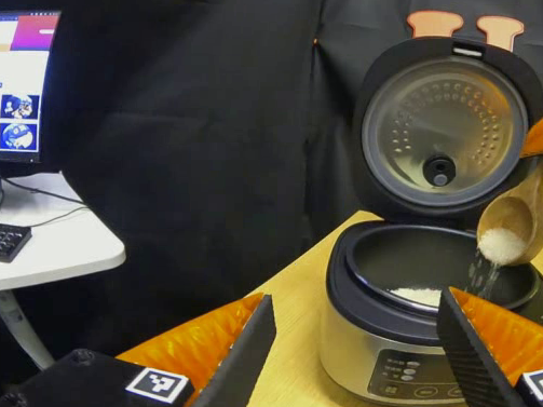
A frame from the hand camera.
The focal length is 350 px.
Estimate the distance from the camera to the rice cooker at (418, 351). 20.9 centimeters.
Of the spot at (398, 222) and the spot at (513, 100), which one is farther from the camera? The spot at (398, 222).
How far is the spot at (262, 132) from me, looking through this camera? 99.8 centimeters.
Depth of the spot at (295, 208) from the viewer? 116.8 centimeters.
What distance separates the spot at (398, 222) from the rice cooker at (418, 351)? 20.7 centimeters.
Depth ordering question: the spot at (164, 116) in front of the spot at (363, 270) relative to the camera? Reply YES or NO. NO.
